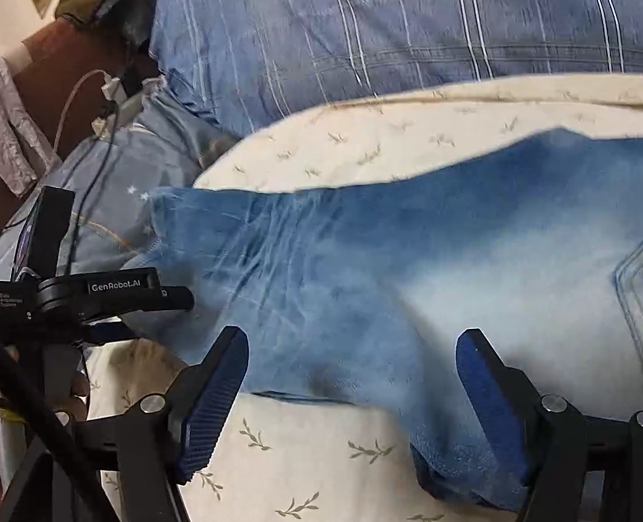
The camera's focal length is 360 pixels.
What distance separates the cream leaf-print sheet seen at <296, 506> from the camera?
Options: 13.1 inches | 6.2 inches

6.2 inches

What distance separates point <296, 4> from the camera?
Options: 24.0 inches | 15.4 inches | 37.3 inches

15.4 inches

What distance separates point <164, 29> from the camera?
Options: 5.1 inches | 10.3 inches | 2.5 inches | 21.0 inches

21.0 inches

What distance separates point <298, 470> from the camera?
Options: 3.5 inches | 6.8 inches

6.8 inches

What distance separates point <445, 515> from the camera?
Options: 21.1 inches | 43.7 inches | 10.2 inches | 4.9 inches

4.9 inches

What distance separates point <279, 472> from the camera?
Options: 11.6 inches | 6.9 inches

6.9 inches

